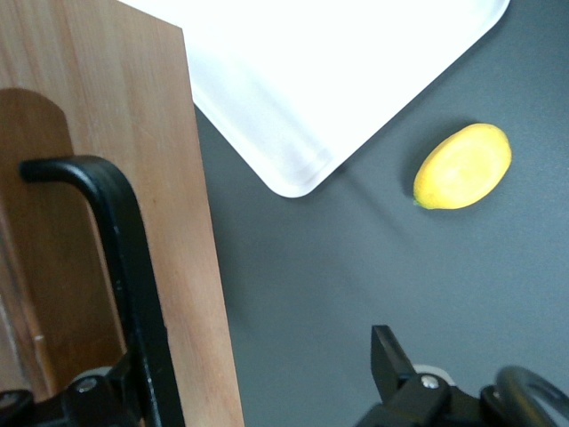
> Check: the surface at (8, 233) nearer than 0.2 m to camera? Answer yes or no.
Yes.
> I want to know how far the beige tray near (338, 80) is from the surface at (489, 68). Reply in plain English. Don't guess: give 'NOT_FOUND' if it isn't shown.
Measured in 3D, the distance from the beige tray near (338, 80) to the surface at (489, 68) is 0.127 m.
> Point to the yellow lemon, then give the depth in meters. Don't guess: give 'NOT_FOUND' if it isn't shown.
(463, 167), 0.274 m
